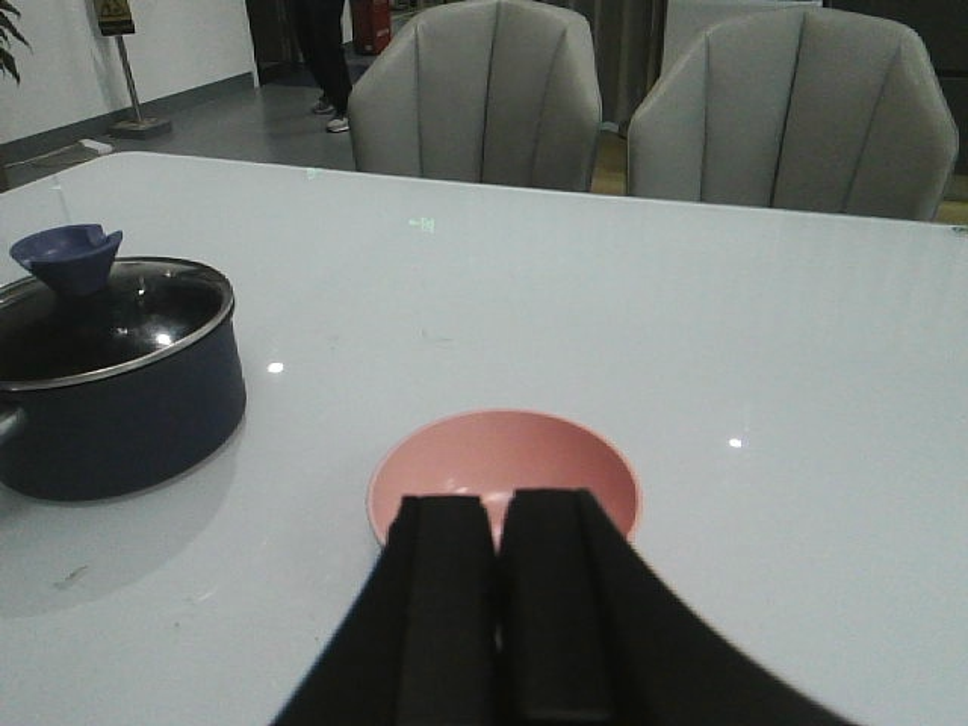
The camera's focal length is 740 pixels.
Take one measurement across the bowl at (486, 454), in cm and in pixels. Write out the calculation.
Actual size ≈ 13.1 cm
Edges: (372, 477), (636, 477)
Size in pixels = 636 − 372 = 264 px
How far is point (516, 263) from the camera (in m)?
0.75
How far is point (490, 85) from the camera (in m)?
1.40
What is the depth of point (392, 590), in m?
0.09
